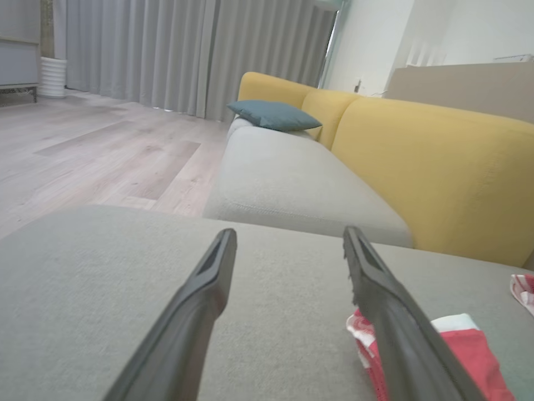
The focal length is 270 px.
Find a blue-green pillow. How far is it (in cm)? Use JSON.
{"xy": [277, 116], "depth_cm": 168.8}
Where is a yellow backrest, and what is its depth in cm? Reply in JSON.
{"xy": [469, 170], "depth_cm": 66.5}
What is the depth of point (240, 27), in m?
3.210
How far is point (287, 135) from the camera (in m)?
1.518
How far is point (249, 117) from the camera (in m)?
1.720
